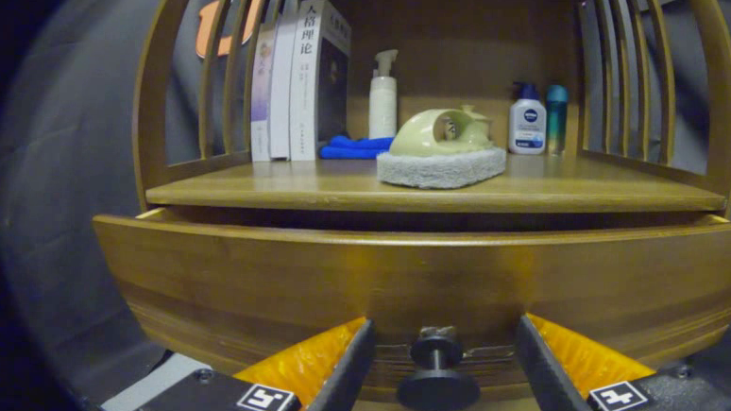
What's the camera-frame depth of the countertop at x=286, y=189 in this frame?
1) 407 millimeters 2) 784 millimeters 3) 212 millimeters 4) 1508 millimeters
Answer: 3)
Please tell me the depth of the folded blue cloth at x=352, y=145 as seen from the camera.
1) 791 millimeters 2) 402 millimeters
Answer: 2)
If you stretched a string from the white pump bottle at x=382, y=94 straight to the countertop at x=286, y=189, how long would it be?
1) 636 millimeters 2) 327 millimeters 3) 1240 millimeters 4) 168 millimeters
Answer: 2)
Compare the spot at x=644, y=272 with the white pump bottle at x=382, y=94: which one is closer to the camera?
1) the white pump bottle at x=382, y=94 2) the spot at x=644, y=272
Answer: 2)
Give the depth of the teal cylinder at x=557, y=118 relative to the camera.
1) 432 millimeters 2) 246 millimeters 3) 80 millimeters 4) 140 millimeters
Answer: 1)
